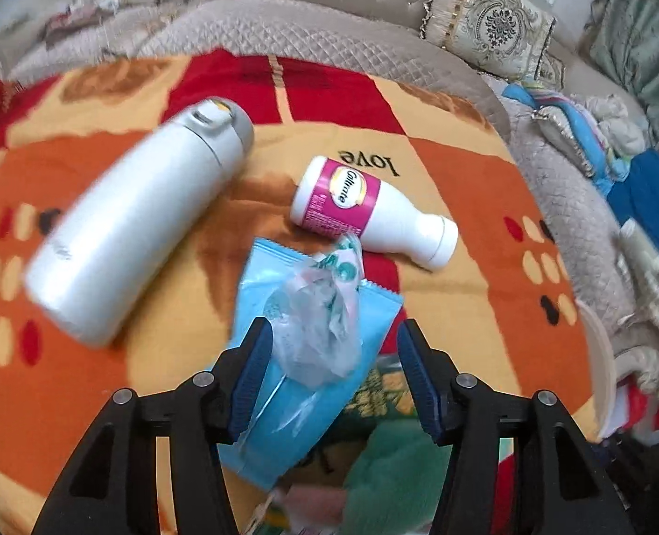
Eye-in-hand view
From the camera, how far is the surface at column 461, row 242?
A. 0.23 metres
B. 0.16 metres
A
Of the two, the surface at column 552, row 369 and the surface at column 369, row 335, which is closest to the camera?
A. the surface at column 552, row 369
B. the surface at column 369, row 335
B
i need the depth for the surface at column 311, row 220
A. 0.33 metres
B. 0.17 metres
B
